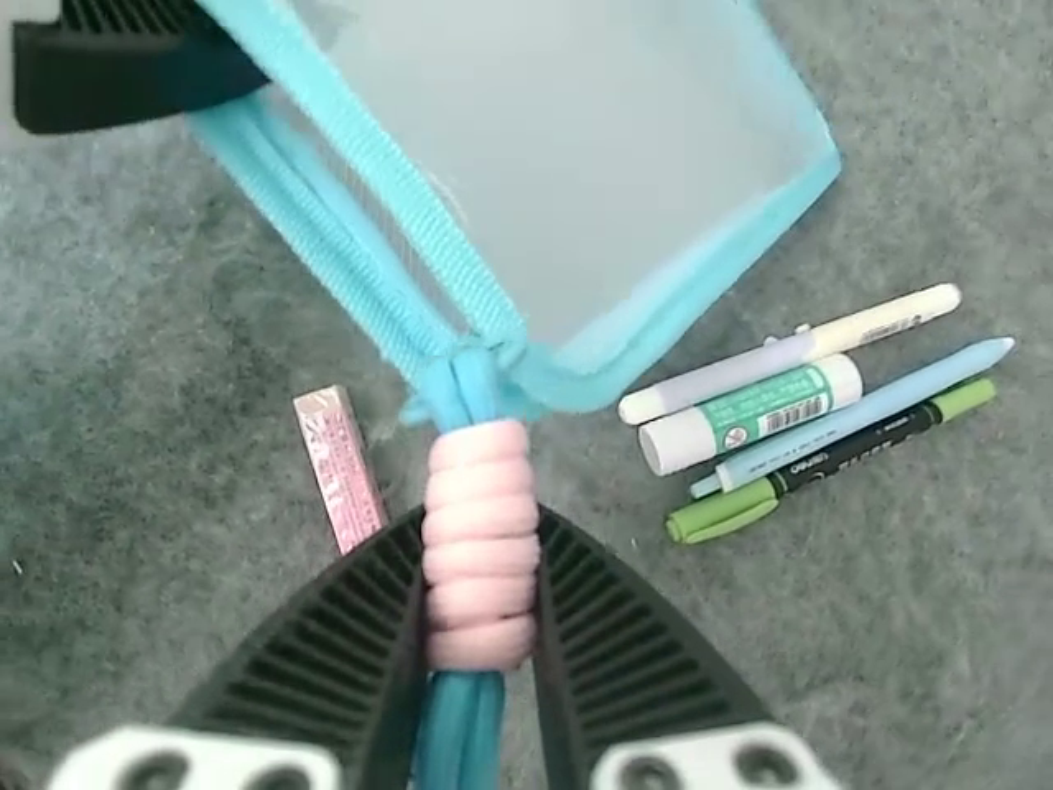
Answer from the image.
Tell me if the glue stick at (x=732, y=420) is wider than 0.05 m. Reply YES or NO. NO.
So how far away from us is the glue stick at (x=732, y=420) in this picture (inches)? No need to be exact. Approx. 10 in.
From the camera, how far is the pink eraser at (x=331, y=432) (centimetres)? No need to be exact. Approx. 25 cm.
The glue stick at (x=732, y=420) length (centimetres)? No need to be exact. Approx. 9 cm.
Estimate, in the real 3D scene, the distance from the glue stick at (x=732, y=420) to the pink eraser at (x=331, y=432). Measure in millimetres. Approx. 140 mm.
